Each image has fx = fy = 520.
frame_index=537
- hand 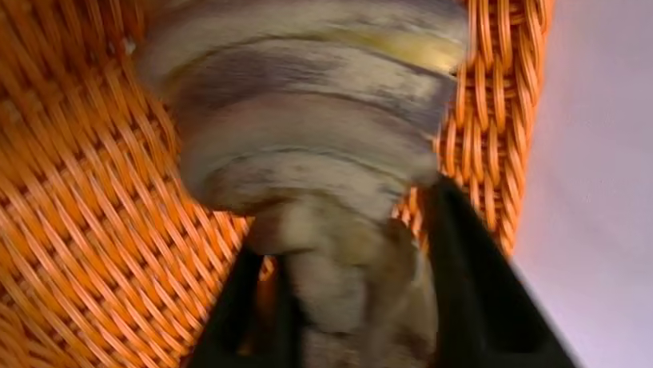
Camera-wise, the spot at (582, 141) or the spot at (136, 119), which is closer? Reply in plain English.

For the spot at (582, 141) versus the spot at (136, 119), closer to the camera is the spot at (136, 119).

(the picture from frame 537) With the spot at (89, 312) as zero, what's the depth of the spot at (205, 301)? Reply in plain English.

The depth of the spot at (205, 301) exceeds that of the spot at (89, 312) by 3.6 cm.

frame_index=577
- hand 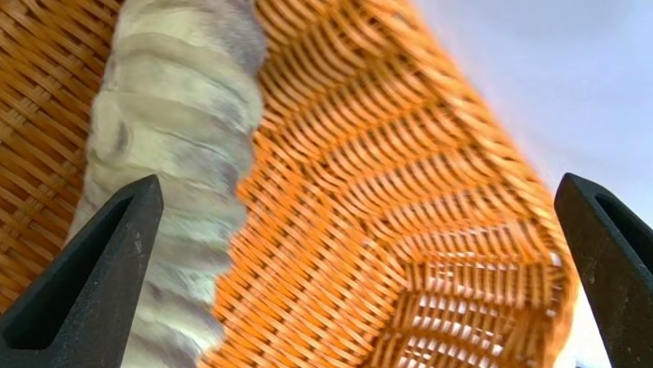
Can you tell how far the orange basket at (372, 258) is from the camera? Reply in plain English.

From the viewpoint of this photo, the orange basket at (372, 258) is 26.5 cm away.

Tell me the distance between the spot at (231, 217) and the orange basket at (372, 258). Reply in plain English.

The estimated distance from the orange basket at (372, 258) to the spot at (231, 217) is 12.5 cm.

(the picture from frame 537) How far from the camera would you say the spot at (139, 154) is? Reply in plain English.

The spot at (139, 154) appears at a camera distance of 15.5 cm.

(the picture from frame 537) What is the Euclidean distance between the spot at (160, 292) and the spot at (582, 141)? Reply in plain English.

Between the spot at (160, 292) and the spot at (582, 141), the distance is 16.5 cm.

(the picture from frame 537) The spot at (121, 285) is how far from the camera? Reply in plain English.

The spot at (121, 285) appears at a camera distance of 16.5 cm.

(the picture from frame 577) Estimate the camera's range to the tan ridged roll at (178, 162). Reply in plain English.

The camera is separated from the tan ridged roll at (178, 162) by 15.0 cm.

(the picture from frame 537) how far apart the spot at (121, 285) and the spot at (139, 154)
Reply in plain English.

A string stretched from the spot at (121, 285) to the spot at (139, 154) would measure 4.4 cm.

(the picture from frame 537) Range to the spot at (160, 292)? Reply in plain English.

The z-distance from the camera to the spot at (160, 292) is 18.1 cm.

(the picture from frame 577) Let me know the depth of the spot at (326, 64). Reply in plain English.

The spot at (326, 64) sits 19.1 cm from the camera.

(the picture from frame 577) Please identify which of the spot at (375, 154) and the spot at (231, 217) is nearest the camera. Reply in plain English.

From the camera's viewpoint, the closer of the spot at (375, 154) and the spot at (231, 217) is the spot at (231, 217).

